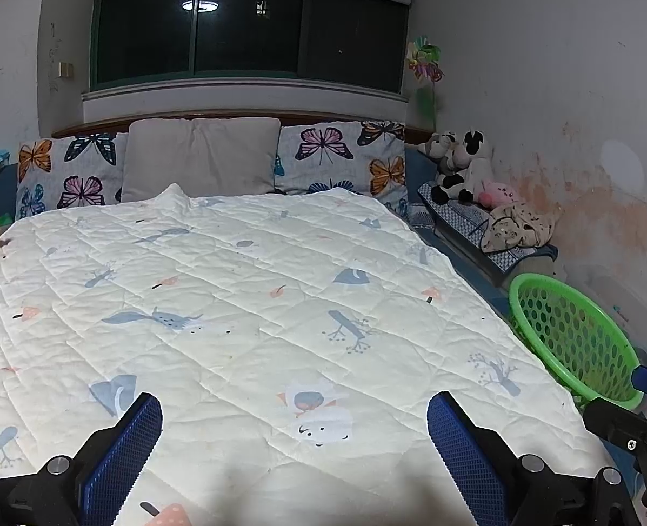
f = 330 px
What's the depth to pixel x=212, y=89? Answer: Depth: 1716 millimetres.
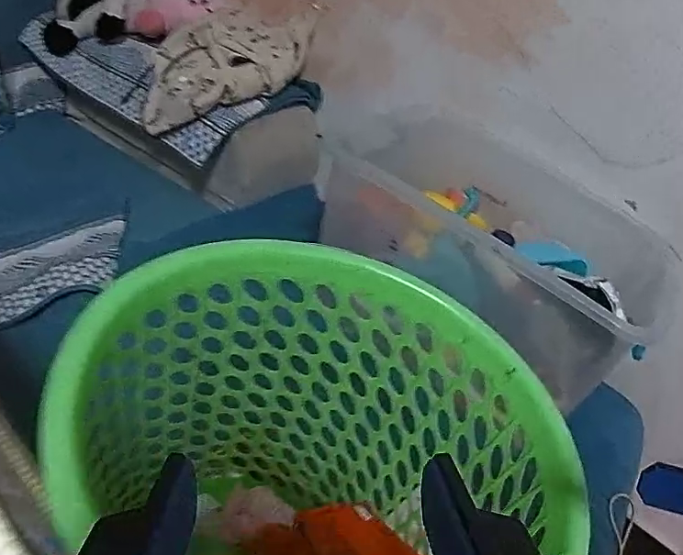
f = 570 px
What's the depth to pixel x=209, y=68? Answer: Depth: 851 millimetres.
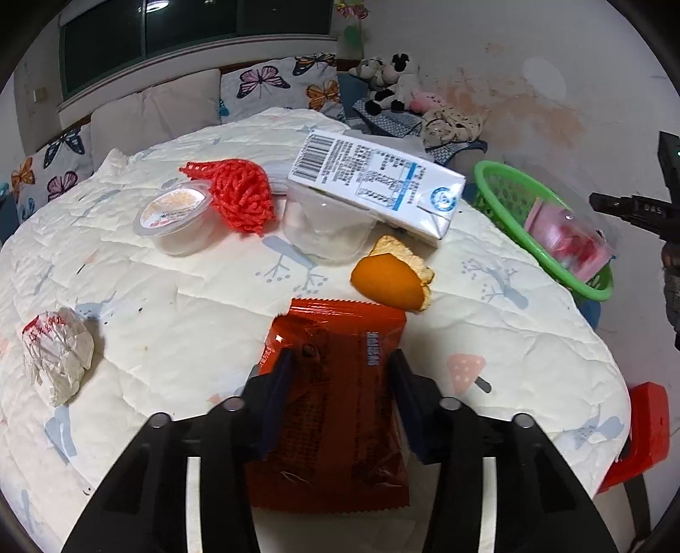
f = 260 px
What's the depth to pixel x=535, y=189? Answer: Depth: 341 millimetres.
